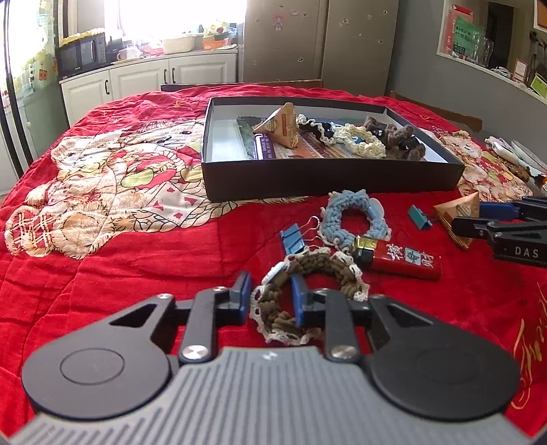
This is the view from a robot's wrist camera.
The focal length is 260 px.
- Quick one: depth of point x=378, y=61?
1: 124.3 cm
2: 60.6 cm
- 1
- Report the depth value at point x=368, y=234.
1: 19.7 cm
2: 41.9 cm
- 1
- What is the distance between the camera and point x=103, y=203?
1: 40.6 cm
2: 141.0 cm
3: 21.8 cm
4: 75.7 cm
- 3
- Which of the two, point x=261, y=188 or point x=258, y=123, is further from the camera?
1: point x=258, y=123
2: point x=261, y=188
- 1
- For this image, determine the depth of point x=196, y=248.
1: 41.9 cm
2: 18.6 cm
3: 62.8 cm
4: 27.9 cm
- 2
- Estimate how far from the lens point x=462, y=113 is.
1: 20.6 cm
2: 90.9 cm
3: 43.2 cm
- 2
